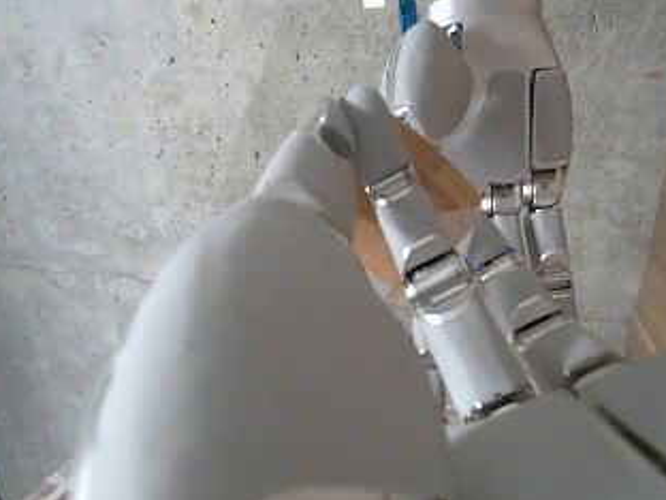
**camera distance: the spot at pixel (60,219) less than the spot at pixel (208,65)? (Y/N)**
N

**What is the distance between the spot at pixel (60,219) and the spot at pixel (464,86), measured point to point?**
94.7 centimeters

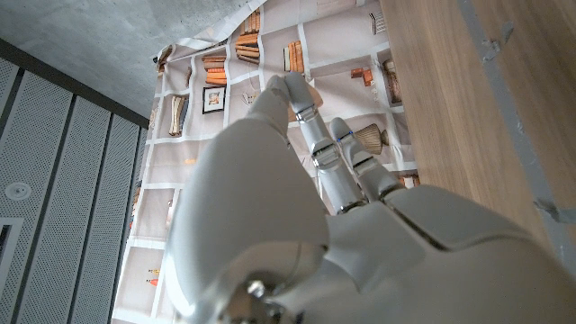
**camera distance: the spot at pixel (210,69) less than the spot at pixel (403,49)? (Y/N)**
N

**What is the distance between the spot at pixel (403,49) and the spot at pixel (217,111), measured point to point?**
56.7 centimeters

